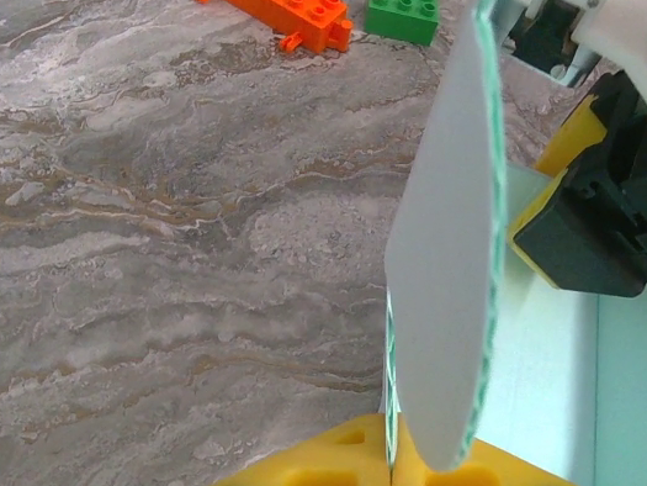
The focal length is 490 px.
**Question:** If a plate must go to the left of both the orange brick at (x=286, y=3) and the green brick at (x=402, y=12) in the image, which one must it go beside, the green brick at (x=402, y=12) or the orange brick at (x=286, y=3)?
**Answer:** the orange brick

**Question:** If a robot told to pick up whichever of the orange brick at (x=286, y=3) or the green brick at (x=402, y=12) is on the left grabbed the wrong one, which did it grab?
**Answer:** the green brick

